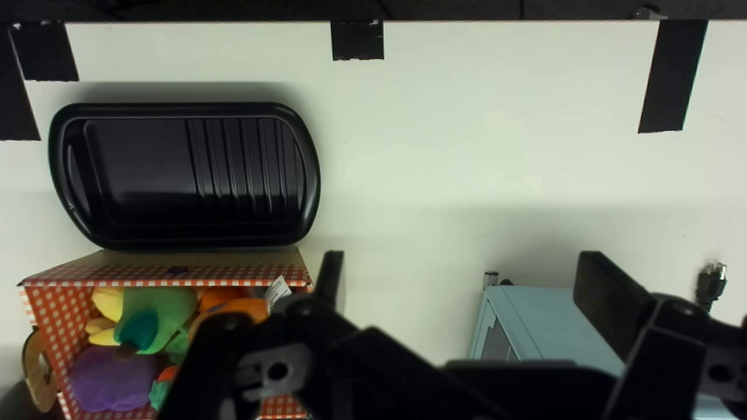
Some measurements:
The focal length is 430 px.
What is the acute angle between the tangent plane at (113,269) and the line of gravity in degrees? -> 12°
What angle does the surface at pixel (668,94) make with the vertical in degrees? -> 89°
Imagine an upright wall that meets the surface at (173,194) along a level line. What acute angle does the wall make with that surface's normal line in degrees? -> 1°
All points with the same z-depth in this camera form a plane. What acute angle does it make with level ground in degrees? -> 25°
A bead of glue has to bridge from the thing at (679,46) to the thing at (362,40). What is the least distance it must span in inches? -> 10.8in
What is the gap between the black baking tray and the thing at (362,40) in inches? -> 2.5in
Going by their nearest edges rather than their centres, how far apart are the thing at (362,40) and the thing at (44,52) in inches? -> 9.5in
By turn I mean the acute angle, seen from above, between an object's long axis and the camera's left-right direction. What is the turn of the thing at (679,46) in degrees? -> 87°
